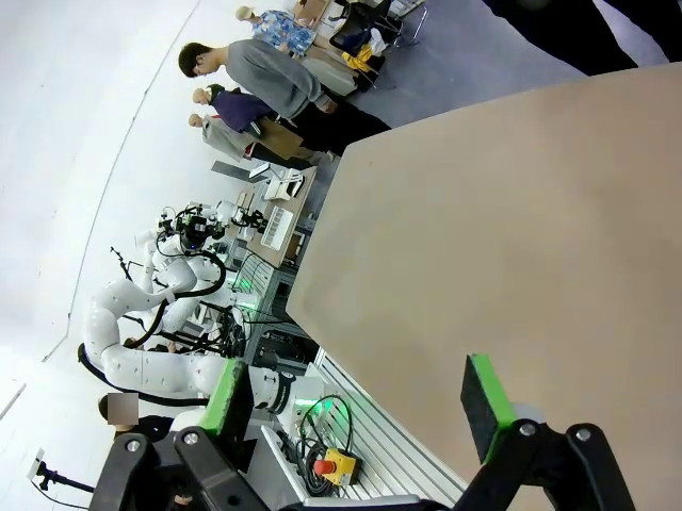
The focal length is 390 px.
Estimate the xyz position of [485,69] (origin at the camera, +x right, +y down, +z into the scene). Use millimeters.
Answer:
(926, -1250, 2170)

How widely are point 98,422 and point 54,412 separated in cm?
44.7

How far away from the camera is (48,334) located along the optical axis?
3140 mm

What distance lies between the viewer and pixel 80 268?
3.216 metres

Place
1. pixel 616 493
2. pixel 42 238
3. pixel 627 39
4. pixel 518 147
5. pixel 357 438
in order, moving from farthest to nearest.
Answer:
1. pixel 42 238
2. pixel 627 39
3. pixel 357 438
4. pixel 518 147
5. pixel 616 493

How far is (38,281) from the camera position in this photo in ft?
9.947

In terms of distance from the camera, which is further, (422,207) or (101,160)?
(101,160)

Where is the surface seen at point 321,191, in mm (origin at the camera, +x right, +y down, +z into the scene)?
(-138, -471, 2516)

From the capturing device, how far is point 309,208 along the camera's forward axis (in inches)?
90.55

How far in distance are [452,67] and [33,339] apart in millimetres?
4661

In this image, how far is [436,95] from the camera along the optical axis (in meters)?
2.638

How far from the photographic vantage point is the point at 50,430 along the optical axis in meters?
2.465

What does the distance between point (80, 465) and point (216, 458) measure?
140.72 inches

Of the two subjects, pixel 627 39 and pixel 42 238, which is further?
pixel 42 238

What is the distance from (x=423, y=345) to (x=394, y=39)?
3930 millimetres

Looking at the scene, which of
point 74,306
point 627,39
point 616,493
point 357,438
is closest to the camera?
point 616,493

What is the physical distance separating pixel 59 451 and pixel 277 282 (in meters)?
2.559

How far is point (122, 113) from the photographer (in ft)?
10.176

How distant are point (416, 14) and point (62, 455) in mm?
5451

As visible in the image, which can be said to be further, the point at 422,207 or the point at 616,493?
the point at 422,207

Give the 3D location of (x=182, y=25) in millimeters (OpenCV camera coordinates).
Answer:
(-1601, -2387, 3131)

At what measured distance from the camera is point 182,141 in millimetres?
3396

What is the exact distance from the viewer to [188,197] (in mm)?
3529
